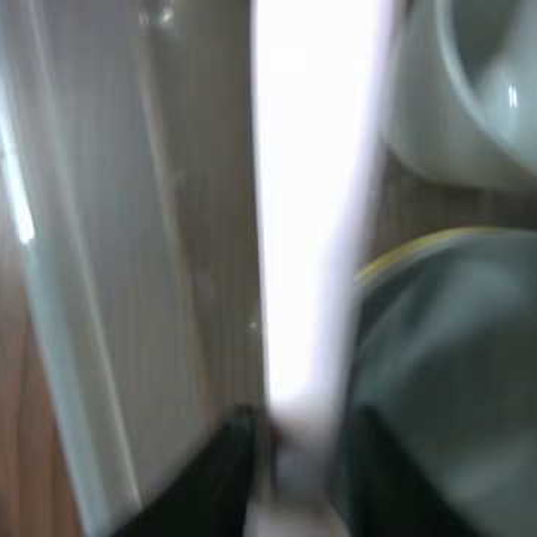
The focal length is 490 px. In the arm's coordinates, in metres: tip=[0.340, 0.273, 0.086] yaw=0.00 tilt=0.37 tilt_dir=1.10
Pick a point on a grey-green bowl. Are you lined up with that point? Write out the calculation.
Grey-green bowl: pixel (530, 390)
Where the gripper would land: (300, 444)
Error right in the picture ≈ 0.099 m
Error up in the picture ≈ -0.019 m, ignoring height (the point only appears above the landing spot because of the viewpoint)
Picture right, in the arm's axes = (cos(yaw), sin(yaw)) = (cos(0.00), sin(0.00)) = (1.000, 0.000)
Picture up, in the arm's axes = (-sin(yaw), cos(yaw)) = (0.000, 1.000)
Move = error right × picture right + error up × picture up = 0.099 × (1.000, 0.000) + (-0.019) × (0.000, 1.000) = (0.099, -0.019) m
Goal = tip + move = (0.340, 0.273) + (0.099, -0.019) = (0.439, 0.254) m
Distance to move = √(0.099² + (-0.019)²) = 0.101 m
Lined up (within 0.02 m)? 0.101 ≥ 0.02, so no
